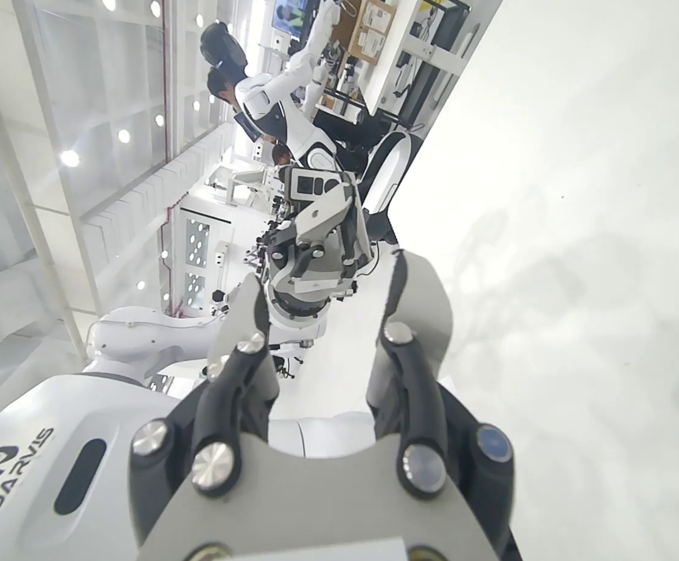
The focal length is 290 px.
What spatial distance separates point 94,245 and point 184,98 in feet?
10.688

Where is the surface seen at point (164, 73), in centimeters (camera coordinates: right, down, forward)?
(-310.3, -369.1, 469.5)

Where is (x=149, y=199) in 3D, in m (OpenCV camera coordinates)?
(-3.464, -1.495, 4.850)

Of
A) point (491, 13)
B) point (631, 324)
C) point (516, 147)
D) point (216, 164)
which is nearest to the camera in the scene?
point (631, 324)

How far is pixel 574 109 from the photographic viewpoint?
0.256m

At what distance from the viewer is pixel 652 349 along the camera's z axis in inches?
6.77

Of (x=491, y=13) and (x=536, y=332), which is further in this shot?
(x=491, y=13)

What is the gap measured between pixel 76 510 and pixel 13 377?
5683 millimetres

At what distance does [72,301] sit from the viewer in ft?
13.855

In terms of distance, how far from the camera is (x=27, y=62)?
8.006ft

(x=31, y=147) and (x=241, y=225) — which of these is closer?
(x=31, y=147)

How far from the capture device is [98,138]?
12.994 ft

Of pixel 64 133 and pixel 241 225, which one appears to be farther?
pixel 241 225

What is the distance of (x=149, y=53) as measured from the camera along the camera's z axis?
14.299ft

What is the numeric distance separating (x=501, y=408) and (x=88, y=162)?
5720 millimetres

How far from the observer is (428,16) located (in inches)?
88.28

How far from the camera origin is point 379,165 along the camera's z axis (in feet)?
6.178

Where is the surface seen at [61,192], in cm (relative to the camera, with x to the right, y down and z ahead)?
(-352.1, -111.3, 328.2)

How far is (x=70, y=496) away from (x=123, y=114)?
5860 mm

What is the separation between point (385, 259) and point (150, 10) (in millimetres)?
5550

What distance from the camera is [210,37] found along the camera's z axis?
1.330 metres

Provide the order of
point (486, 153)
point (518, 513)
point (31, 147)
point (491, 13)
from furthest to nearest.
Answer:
point (31, 147) > point (491, 13) > point (486, 153) > point (518, 513)

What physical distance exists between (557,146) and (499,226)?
0.083 meters
